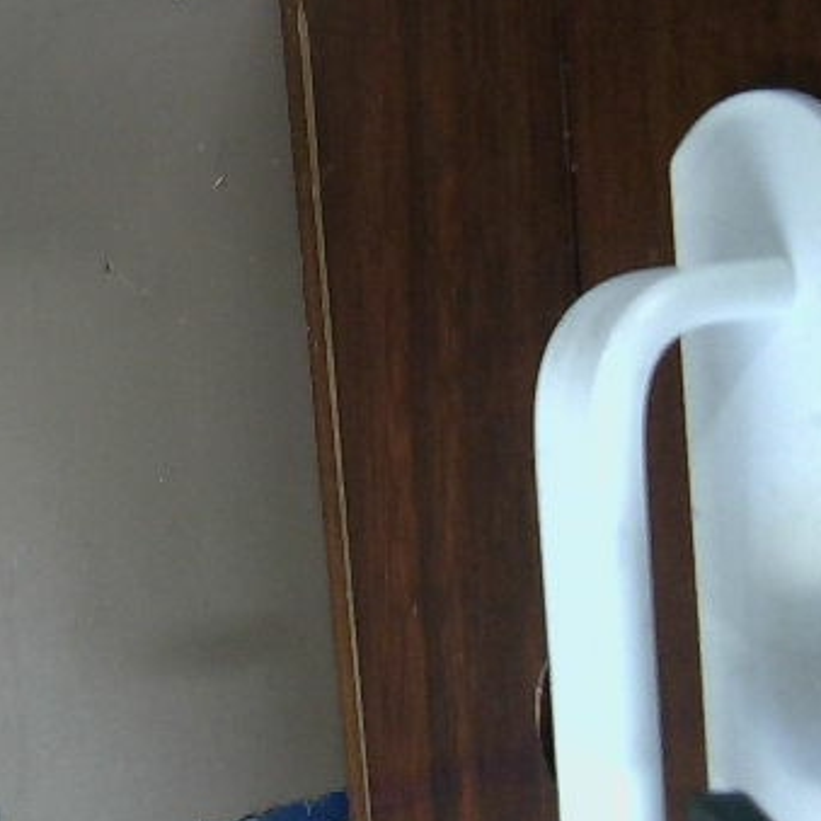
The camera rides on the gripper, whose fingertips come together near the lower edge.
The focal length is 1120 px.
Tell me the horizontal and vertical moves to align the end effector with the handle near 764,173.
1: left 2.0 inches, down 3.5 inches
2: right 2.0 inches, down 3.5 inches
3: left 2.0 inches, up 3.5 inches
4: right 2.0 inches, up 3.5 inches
4
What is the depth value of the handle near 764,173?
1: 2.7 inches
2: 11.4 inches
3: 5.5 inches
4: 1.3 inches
3
